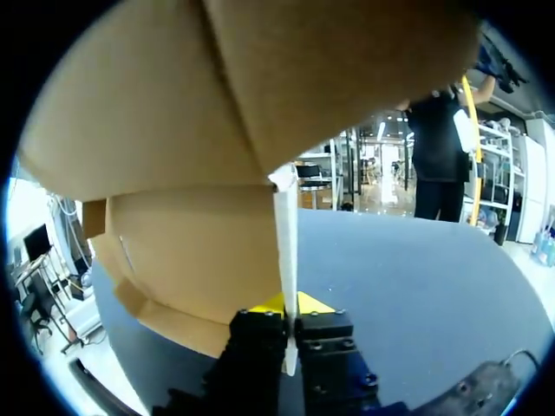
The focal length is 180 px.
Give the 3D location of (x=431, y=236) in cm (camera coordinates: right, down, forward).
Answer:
(36.4, 3.4, 36.5)

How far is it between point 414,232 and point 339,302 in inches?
12.89

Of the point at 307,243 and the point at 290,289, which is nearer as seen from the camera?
the point at 290,289

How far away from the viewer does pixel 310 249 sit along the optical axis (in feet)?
1.212

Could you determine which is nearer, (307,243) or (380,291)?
(380,291)

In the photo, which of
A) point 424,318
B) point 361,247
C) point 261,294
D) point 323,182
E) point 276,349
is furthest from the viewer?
point 323,182

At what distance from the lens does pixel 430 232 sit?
385 millimetres

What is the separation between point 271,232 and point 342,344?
0.238 feet

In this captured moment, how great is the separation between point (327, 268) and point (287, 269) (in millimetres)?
235

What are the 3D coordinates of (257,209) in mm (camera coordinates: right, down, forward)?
(-19, -8, 103)

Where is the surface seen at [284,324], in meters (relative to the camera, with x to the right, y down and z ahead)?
(-0.003, 0.051, 0.081)

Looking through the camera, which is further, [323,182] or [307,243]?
[323,182]

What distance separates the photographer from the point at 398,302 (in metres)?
0.195

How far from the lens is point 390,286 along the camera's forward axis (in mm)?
229

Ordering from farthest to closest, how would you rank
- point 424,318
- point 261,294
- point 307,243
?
point 307,243
point 424,318
point 261,294

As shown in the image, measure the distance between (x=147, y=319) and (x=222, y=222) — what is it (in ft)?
0.571

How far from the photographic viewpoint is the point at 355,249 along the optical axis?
35.4 centimetres

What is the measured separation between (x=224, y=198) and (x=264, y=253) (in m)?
0.043

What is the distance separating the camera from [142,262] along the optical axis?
144 mm

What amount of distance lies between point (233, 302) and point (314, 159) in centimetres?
284.0

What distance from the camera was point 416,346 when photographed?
0.123m

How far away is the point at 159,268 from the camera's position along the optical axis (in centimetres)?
14.2

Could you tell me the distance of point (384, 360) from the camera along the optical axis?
122mm
